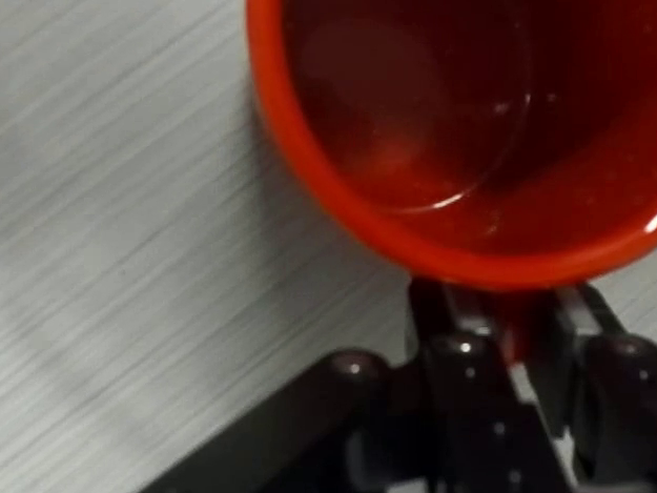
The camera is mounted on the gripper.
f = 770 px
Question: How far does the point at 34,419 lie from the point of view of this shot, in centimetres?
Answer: 20.1

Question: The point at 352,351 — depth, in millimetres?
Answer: 122

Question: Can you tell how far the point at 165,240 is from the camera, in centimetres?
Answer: 20.2

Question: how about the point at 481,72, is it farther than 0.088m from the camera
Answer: yes

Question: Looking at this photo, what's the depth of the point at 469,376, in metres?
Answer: 0.119

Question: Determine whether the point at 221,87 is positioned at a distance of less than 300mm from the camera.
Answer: yes

